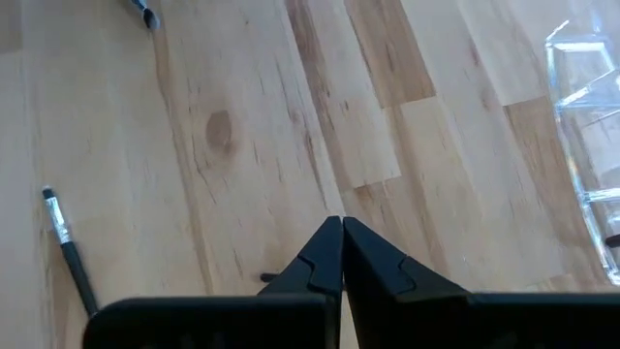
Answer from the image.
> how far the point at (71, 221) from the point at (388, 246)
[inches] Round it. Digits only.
8
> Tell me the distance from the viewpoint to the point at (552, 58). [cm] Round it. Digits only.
24
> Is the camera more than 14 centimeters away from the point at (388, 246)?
No
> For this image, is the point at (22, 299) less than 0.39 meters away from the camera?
Yes
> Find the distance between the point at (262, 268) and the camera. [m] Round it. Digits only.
0.19
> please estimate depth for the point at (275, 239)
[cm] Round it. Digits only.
19
